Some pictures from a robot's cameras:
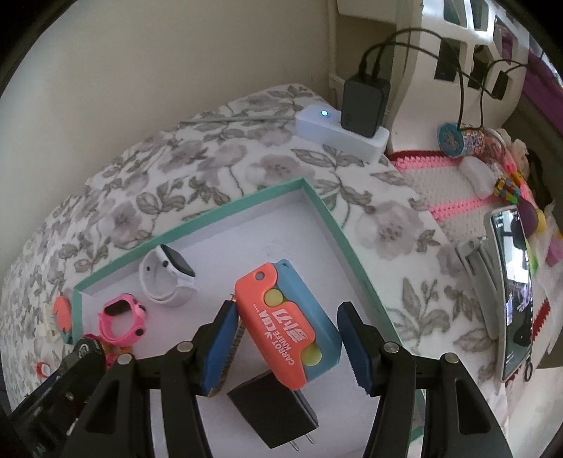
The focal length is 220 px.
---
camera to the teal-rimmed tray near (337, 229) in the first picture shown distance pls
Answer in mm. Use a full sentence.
Relative to the camera, the teal-rimmed tray near (337, 229) in the first picture shown sits at a depth of 162 millimetres.
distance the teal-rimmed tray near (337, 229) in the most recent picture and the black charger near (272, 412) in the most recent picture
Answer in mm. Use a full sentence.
distance from the teal-rimmed tray near (337, 229) in the most recent picture to the black charger near (272, 412) in the most recent picture is roughly 138 millimetres
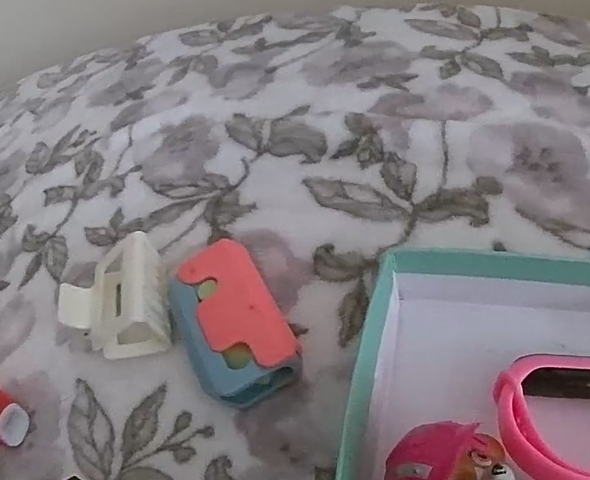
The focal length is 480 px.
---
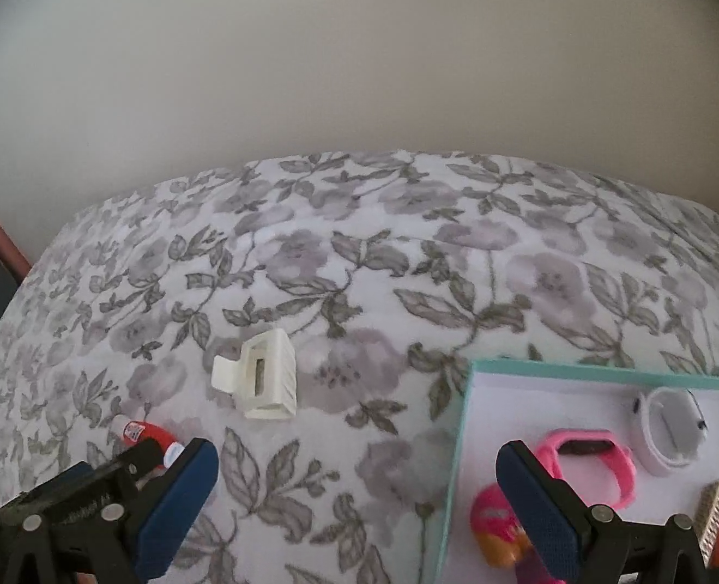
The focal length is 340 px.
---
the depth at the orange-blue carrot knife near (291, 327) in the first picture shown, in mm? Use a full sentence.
Relative to the camera, the orange-blue carrot knife near (291, 327) in the first picture shown sits at a depth of 106 millimetres.
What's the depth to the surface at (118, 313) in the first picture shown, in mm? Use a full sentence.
Along the camera's viewing axis, the surface at (118, 313) in the first picture shown is 164 millimetres out.
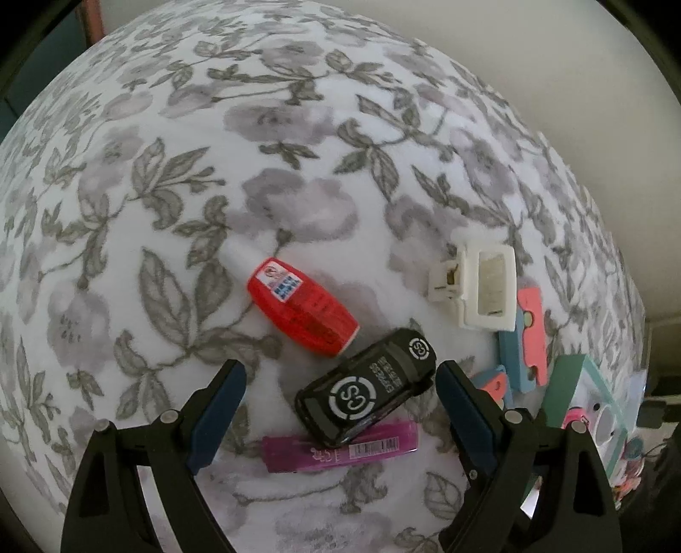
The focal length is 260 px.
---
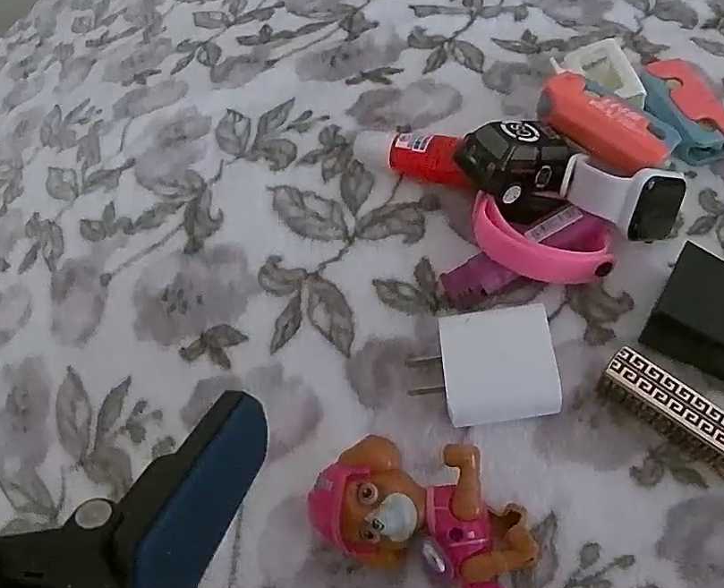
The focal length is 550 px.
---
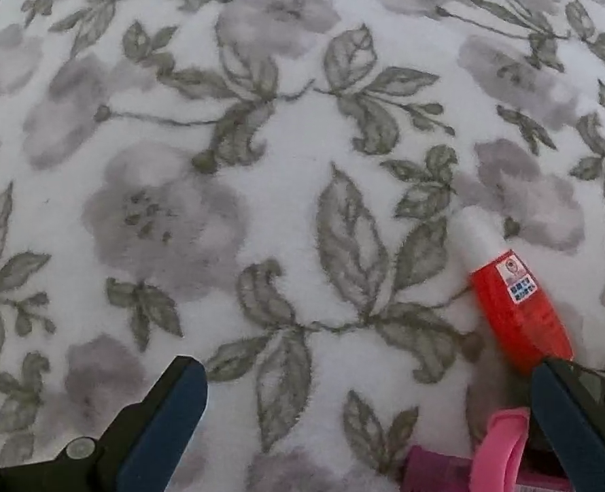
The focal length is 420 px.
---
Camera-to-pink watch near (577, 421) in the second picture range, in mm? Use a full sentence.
Along the camera's viewing axis, the pink watch near (577, 421) in the second picture is 141 millimetres out.
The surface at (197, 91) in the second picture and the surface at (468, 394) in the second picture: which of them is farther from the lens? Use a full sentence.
Between the surface at (197, 91) in the second picture and the surface at (468, 394) in the second picture, the one lying at greater depth is the surface at (197, 91) in the second picture.
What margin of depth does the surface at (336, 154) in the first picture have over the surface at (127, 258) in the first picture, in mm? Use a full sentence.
The depth of the surface at (336, 154) in the first picture exceeds that of the surface at (127, 258) in the first picture by 66 millimetres.
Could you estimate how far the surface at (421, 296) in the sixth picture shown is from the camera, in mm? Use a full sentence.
Looking through the camera, the surface at (421, 296) in the sixth picture shown is about 159 millimetres away.
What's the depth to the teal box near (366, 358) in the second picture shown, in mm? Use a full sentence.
The teal box near (366, 358) in the second picture shown lies at roughly 156 millimetres from the camera.
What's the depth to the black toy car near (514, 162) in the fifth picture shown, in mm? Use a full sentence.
The black toy car near (514, 162) in the fifth picture shown is at a depth of 225 millimetres.
